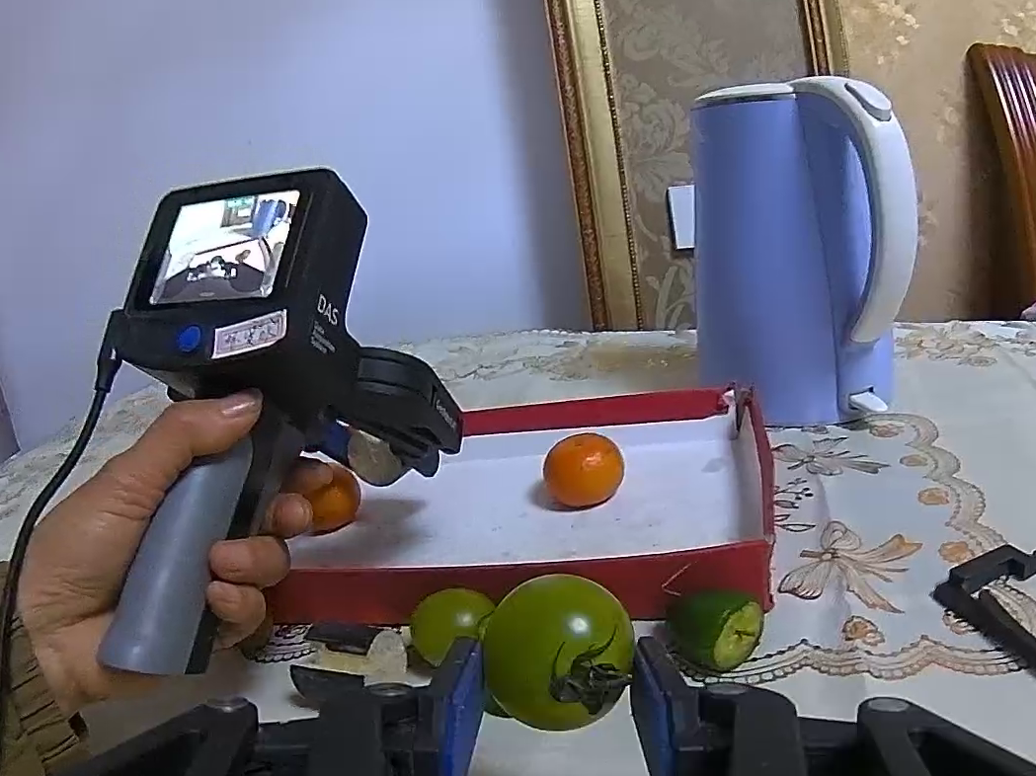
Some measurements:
Question: With a depth crop keeping only points closer than some threshold, which of the blue kettle or the green tomato @ (556, 642) could be kept while the other is removed?
Answer: the green tomato

Question: Suppose I flip the picture like a mirror. Where does the green tomato @ (556, 642) land relative to the green fruit @ (715, 629): left or right?
Answer: right

Question: If the image is revealed gradually from the bottom up, which of the larger round orange mandarin @ (584, 468) or the blue kettle appears first?
Answer: the larger round orange mandarin

Question: If a sideways scanning beam hits the blue kettle after the larger round orange mandarin @ (584, 468), is it travelling toward the right or left?
Answer: right

Question: Dragging a cursor across the photo from the right edge to the left edge, which would it pass first, the green tomato @ (556, 642) or the blue kettle?
Answer: the blue kettle

Question: Were both items moved onto the same ray from the camera without changing their distances, which would be the occluded one, the green tomato @ (556, 642) or the blue kettle?
Answer: the blue kettle

